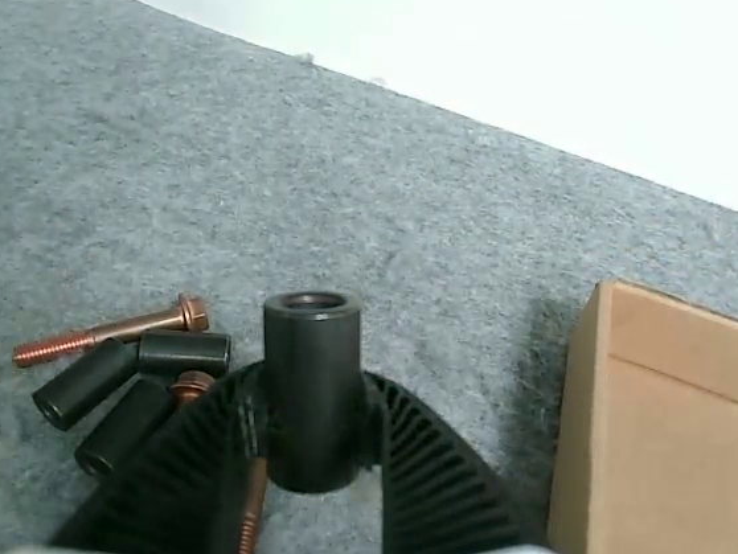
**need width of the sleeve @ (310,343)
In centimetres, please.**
1.9 centimetres

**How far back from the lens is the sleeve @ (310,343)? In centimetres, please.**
11.2 centimetres

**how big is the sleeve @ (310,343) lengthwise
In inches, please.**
1.6 inches

